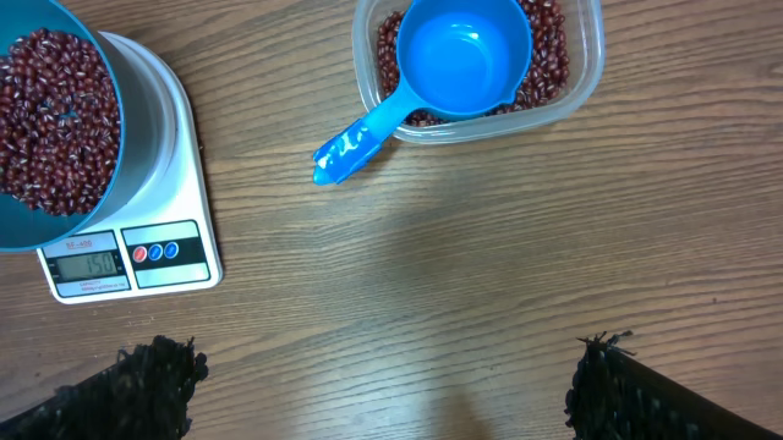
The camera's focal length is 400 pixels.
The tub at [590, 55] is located 25 cm from the end effector's fingertips.
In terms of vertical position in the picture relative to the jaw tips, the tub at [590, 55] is further up.
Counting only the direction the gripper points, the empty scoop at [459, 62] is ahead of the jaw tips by 24 cm.
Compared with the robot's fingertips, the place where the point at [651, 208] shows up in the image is higher.
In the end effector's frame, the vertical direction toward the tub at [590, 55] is up.
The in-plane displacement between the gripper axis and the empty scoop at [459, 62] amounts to 5 cm right and 5 cm up.
